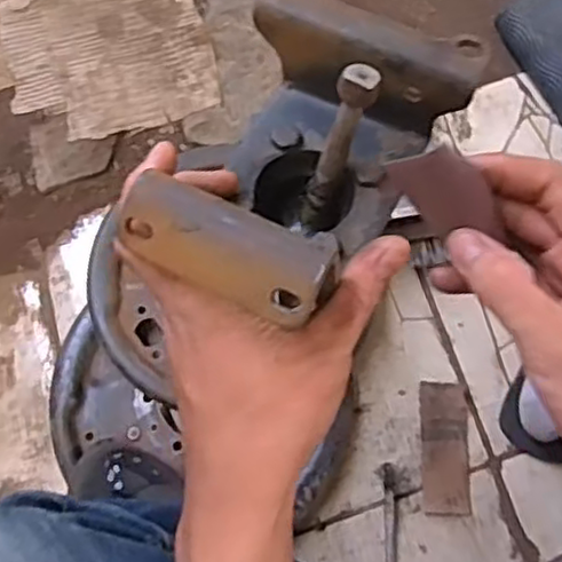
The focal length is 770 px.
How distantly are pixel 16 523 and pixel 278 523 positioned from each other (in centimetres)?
13.1

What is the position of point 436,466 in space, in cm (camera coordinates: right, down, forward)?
(16.2, 18.6, 83.6)

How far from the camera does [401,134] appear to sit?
37.1cm

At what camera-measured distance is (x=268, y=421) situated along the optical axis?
309 millimetres

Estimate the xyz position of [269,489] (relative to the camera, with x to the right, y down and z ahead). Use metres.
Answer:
(-0.004, 0.077, 0.310)

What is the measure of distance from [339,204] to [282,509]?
5.51 inches

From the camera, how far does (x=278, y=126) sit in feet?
1.23

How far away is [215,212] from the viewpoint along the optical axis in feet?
0.94

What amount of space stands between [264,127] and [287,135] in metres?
0.01

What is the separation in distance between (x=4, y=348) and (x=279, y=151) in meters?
0.61

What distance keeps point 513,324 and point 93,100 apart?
0.73m

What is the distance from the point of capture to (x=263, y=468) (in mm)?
310

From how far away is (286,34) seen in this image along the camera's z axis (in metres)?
0.35

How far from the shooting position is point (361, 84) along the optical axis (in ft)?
1.02

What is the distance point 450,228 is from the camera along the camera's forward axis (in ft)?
1.03

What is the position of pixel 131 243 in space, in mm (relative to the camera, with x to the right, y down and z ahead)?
(-57, -16, 298)

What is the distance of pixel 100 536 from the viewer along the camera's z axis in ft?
1.27
